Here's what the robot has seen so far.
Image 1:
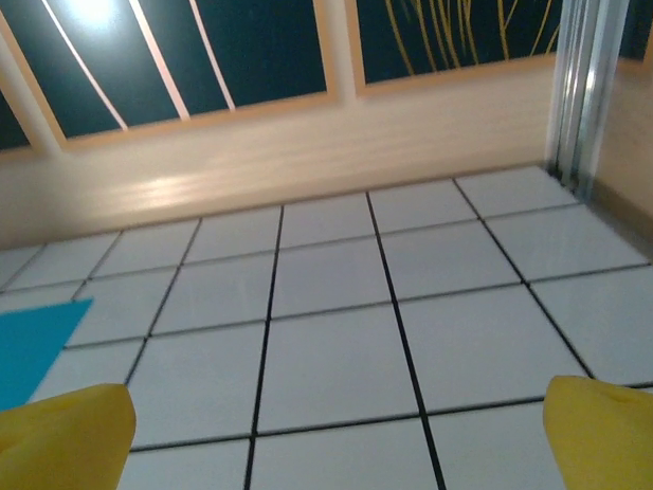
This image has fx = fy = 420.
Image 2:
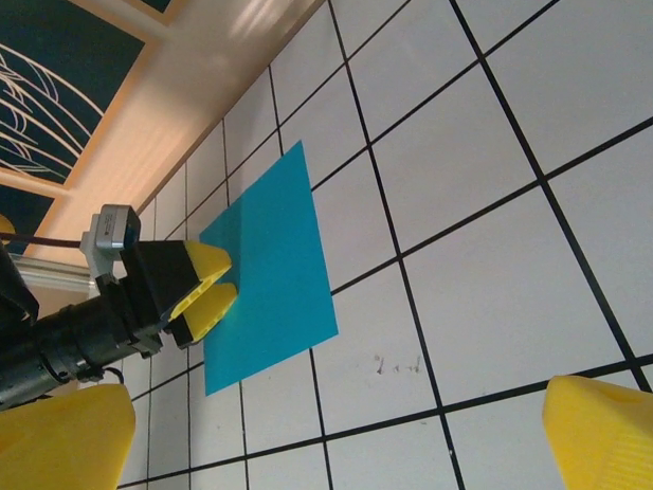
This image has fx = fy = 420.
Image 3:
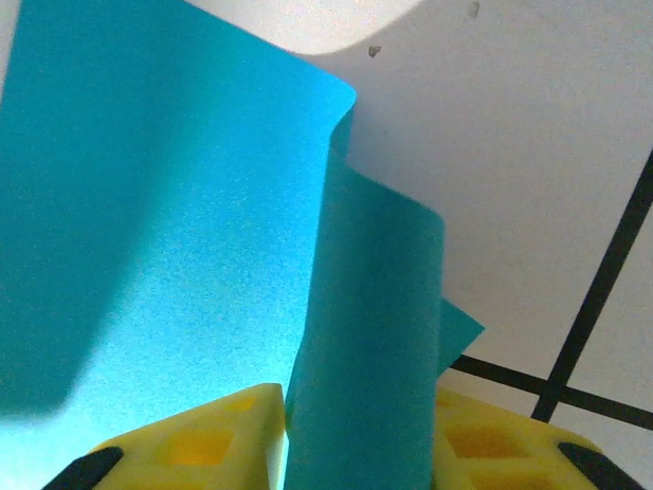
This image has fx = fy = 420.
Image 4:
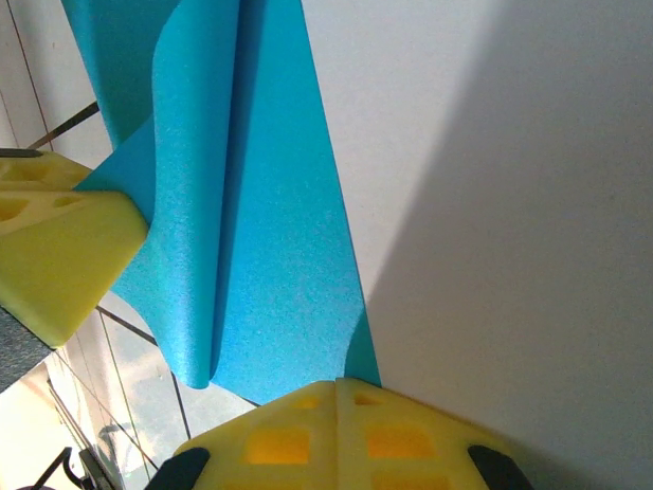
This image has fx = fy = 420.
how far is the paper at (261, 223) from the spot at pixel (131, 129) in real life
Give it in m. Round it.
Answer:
0.07 m
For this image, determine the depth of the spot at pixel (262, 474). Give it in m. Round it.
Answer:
0.06 m
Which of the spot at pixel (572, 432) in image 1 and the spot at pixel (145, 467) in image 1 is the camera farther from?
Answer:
The spot at pixel (145, 467) in image 1
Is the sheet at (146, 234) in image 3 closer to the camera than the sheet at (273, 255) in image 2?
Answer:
Yes
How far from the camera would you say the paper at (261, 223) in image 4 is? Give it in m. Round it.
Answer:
0.10 m
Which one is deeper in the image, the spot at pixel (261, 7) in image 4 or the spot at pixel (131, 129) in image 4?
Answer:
The spot at pixel (131, 129) in image 4
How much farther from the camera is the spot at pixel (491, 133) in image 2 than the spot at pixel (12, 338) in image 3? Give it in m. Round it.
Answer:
0.14 m
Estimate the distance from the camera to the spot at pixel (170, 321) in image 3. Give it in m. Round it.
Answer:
0.10 m
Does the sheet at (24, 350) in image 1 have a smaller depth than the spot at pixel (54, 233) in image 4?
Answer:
No
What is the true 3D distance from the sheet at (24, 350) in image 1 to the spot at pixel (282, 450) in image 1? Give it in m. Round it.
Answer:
0.25 m
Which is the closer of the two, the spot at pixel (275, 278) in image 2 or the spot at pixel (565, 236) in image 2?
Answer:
The spot at pixel (565, 236) in image 2
